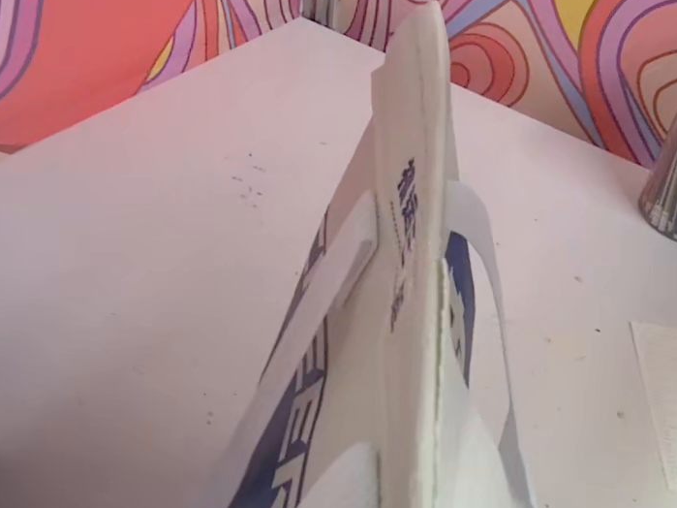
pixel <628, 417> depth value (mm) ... 437
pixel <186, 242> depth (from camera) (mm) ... 526
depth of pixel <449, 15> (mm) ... 768
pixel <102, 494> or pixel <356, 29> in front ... pixel <102, 494>
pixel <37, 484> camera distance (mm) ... 382
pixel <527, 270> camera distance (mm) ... 530
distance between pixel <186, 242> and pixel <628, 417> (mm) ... 349
